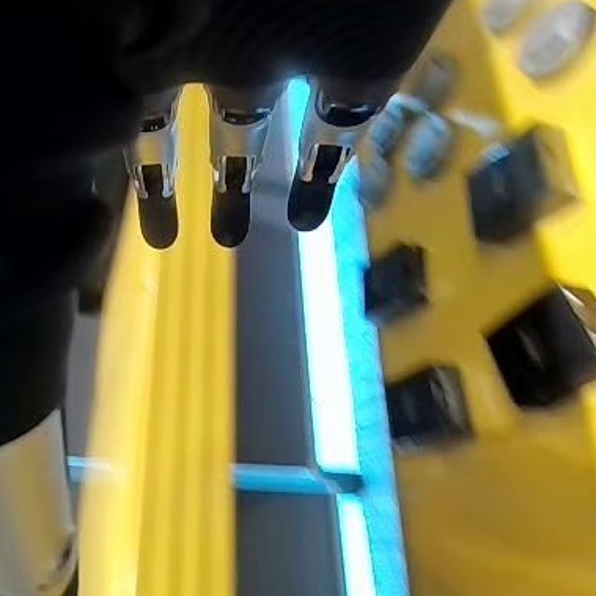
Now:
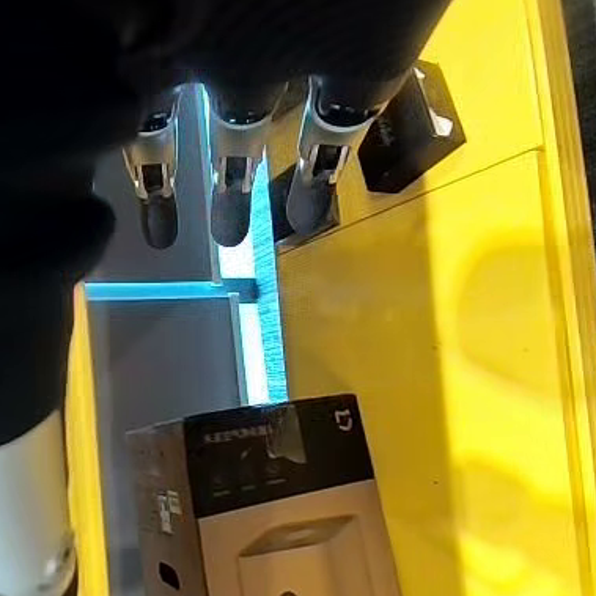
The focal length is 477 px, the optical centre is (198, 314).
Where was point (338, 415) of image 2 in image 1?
out of view
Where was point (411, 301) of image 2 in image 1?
[594, 546]
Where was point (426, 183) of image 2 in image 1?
[594, 400]
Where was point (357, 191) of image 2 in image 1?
[497, 397]
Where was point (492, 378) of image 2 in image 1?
out of view
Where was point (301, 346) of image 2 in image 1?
[433, 579]
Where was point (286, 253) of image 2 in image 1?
[407, 457]
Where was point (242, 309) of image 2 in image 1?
[343, 507]
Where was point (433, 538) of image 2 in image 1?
out of view
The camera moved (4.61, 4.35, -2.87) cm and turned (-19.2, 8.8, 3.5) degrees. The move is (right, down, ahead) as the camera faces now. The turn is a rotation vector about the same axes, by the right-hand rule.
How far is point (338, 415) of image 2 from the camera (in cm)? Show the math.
In image 1: out of view, so can't triangulate
Depth ~ 62.3 cm
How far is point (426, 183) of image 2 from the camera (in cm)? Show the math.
In image 1: (594, 400)
Lens distortion: small
With the camera's turn undone = (594, 400) rotated by (19.2, -8.8, -3.5) degrees = (484, 218)
Parallax in x = 484 - 426 = 58 px
Pixels from centre = 484 - 198 = 286 px
Depth = (focal length * move right - pixels from centre * move ahead) / parallax = (477 * 4.61 - 286 * (-2.87)) / 58 = (2198.97 - (-820.82)) / 58 = 3019.79 / 58 = 52.1 cm
